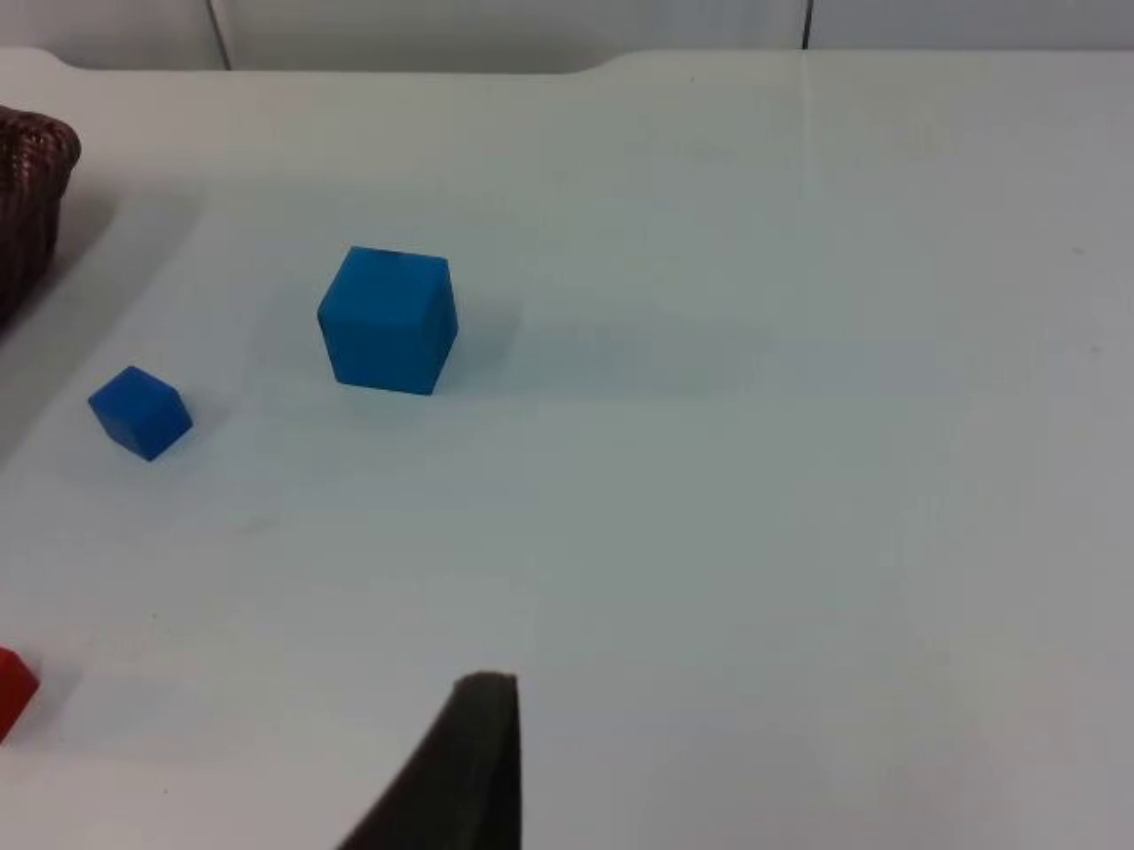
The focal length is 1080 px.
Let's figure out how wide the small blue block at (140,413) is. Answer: approximately 3.9 cm
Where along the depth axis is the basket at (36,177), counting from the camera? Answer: approximately 53.7 cm
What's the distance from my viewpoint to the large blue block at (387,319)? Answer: approximately 49.8 cm
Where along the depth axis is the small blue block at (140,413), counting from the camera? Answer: approximately 49.7 cm
